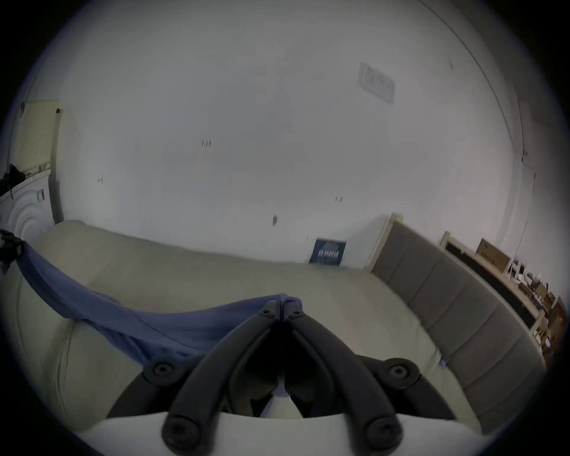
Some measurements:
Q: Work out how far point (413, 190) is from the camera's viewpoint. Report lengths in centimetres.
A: Point (413, 190) sits about 76.8 centimetres away.
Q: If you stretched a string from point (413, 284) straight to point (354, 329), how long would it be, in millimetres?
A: I'd say 356 millimetres.
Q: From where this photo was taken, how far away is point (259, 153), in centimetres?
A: Maybe 61.3 centimetres.
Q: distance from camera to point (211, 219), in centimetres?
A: Close to 69.8 centimetres.
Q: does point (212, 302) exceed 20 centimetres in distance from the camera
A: yes
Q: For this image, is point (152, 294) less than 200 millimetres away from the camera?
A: no
